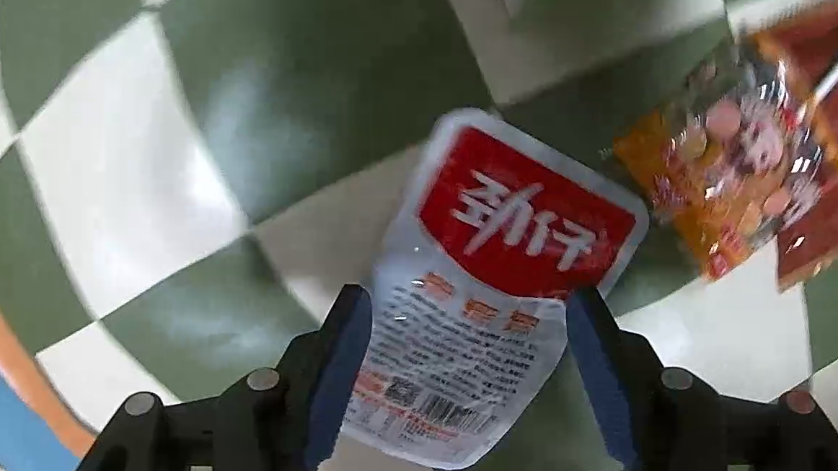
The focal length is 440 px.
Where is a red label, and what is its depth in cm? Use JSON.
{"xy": [528, 232], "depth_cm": 11.9}
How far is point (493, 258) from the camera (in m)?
0.12
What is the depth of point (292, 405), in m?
0.07
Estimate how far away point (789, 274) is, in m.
0.12
